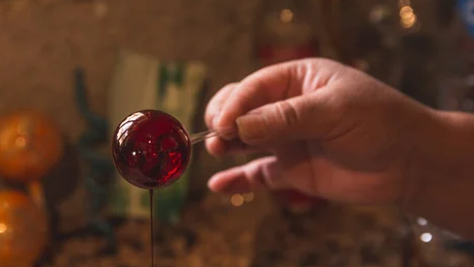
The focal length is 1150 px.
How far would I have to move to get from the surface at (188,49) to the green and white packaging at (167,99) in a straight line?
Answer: 7.5cm
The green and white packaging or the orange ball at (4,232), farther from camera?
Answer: the green and white packaging
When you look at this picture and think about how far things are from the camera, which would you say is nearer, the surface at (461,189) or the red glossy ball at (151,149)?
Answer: the red glossy ball at (151,149)
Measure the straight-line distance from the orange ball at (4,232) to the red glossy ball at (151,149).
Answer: 29.1cm
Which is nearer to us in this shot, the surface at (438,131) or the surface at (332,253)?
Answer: the surface at (438,131)
